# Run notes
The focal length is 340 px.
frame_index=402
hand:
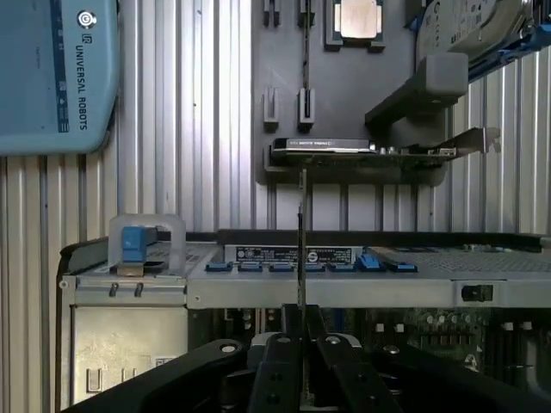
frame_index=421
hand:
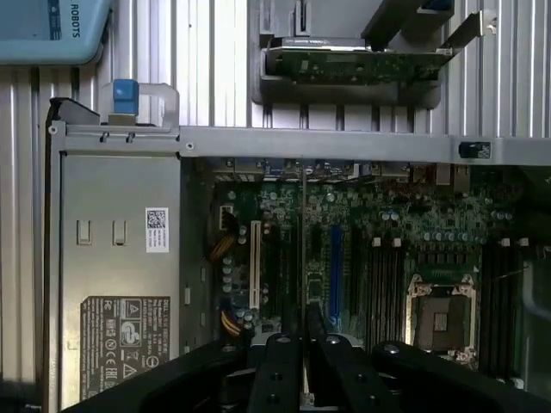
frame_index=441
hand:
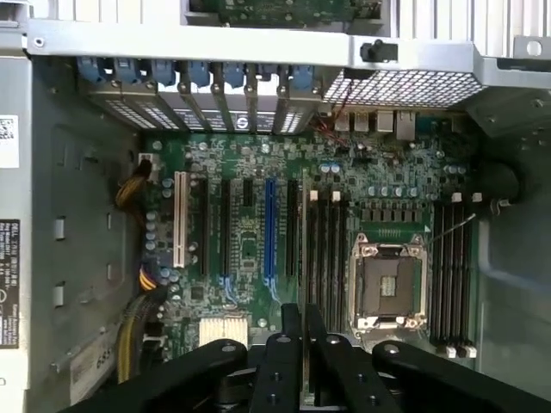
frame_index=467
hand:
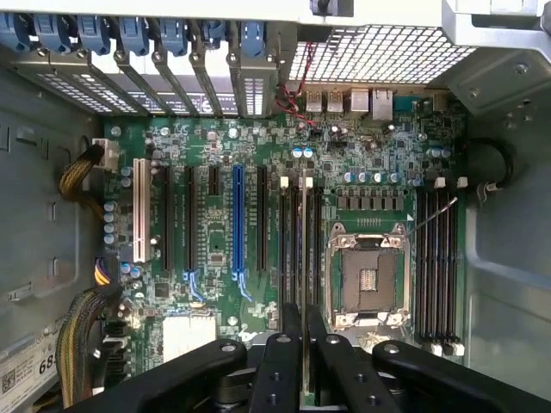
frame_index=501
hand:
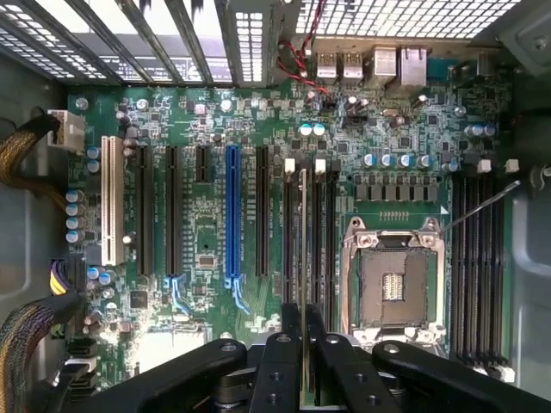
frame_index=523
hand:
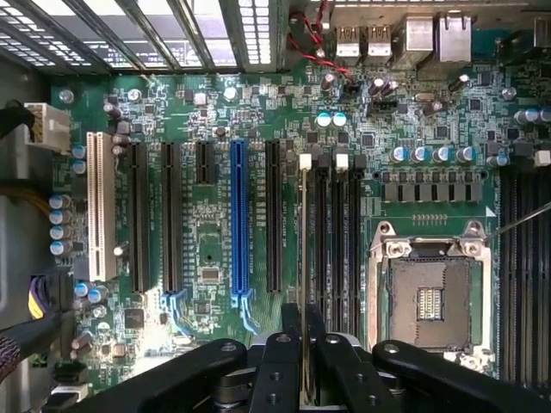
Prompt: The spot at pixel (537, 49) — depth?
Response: 18.6 centimeters

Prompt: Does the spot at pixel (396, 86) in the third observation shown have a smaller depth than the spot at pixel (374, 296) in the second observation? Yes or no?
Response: yes

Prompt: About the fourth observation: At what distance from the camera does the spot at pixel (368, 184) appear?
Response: 30.3 centimeters

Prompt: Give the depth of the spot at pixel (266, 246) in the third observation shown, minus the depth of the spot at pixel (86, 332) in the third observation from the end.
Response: 9.9 centimeters

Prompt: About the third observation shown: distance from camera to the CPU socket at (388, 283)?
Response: 32.7 centimeters

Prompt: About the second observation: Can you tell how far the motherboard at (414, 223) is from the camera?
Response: 35.3 centimeters

